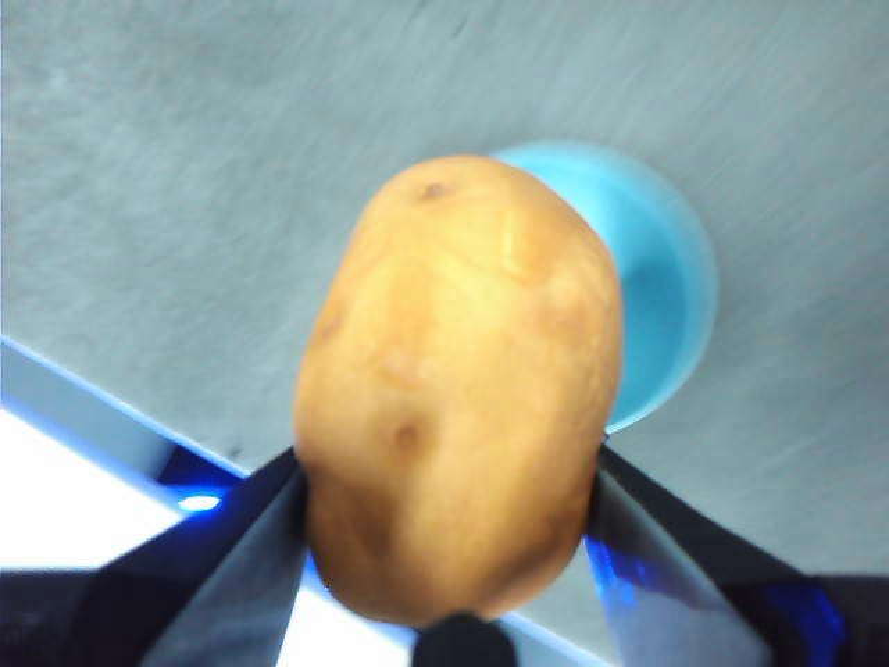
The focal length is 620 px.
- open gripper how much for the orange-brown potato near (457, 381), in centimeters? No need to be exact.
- approximately 5 cm
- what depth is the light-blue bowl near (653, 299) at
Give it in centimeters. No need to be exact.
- approximately 26 cm
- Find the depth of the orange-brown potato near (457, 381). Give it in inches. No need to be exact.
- approximately 4 in
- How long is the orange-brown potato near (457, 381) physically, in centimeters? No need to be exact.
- approximately 8 cm
